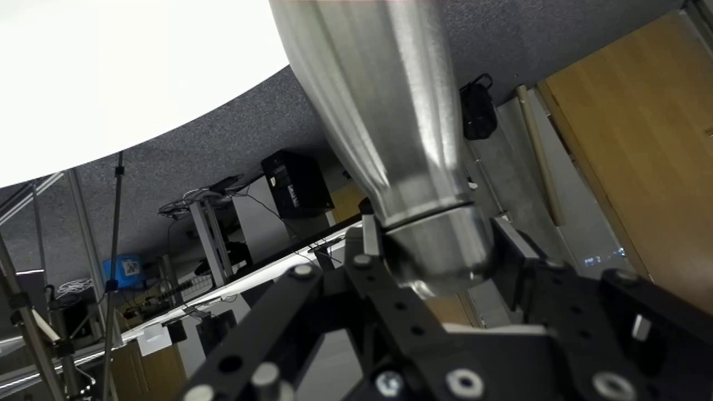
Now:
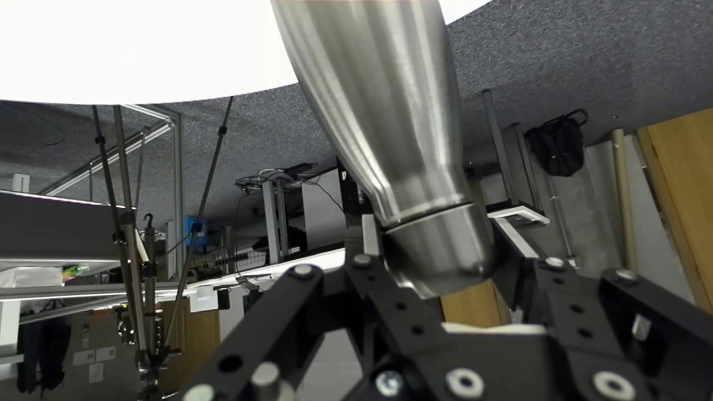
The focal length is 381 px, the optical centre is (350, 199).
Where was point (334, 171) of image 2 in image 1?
[262, 179]
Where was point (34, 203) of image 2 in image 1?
out of view
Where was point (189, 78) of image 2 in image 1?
[20, 157]
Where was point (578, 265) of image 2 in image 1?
[510, 218]
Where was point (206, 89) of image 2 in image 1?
[49, 164]
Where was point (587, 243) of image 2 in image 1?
[514, 197]
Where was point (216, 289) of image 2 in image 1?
[165, 325]
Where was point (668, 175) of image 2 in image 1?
[570, 119]
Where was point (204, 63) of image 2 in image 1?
[30, 139]
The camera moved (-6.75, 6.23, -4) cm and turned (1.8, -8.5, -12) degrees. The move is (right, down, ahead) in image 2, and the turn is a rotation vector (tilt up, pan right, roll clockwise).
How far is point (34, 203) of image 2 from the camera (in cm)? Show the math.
Match in image 1: out of view, so can't triangulate
Depth by eye ≈ 162.3 cm
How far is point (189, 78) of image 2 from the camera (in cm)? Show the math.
Match in image 1: (20, 157)
Lens distortion: small
Without the rotation = (20, 157) rotated by (-1.8, 8.5, 12) degrees = (122, 118)
Parallax in x = 122 − 189 = -67 px
Pixels from centre = 122 − 350 = -228 px
Depth = (focal length × move right − pixels from centre × move ahead) ÷ parallax = (381 × (-6.75) − (-228) × (-4)) ÷ (-67) = (-2571.75 − 912) ÷ (-67) = -3483.75 ÷ (-67) = 52.0 cm
